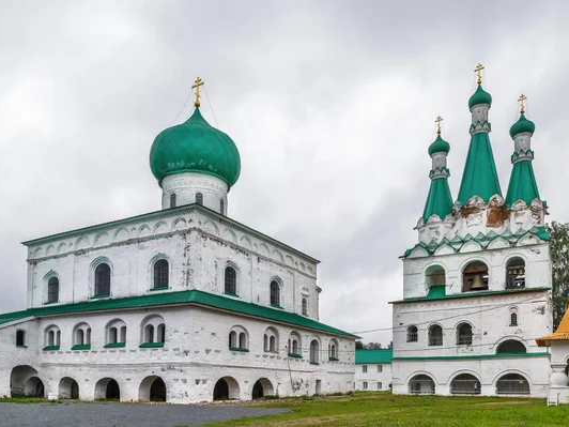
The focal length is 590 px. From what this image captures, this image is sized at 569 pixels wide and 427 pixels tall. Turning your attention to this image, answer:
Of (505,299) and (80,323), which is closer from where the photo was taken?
(80,323)

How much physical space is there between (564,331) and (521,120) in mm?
16398

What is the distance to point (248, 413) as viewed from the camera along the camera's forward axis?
15434 mm

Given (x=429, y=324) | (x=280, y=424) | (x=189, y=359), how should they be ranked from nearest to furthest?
(x=280, y=424) < (x=189, y=359) < (x=429, y=324)

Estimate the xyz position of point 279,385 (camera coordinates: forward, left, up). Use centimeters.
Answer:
(2486, 20, -725)

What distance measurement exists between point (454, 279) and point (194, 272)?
14.2 meters

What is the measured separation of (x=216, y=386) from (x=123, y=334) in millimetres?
4235

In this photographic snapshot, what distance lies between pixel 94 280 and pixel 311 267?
1163 cm

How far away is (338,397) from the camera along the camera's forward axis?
26.5 meters

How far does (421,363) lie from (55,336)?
681 inches

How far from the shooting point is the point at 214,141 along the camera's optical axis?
27.1 meters

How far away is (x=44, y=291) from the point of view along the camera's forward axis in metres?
26.8

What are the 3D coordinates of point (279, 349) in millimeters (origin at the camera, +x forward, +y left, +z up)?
(25218, 207, -5800)

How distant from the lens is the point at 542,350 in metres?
26.4

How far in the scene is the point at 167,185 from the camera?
2737cm

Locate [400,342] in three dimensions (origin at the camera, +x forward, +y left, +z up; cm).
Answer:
(3058, -600, -670)

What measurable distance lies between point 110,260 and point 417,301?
15.4m

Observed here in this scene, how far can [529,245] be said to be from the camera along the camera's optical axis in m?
28.4

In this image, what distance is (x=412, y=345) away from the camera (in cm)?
3023

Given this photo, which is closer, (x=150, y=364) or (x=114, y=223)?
(x=150, y=364)

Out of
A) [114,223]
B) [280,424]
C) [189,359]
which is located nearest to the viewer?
[280,424]

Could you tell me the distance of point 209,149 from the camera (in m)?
26.9

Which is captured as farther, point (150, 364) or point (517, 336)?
point (517, 336)
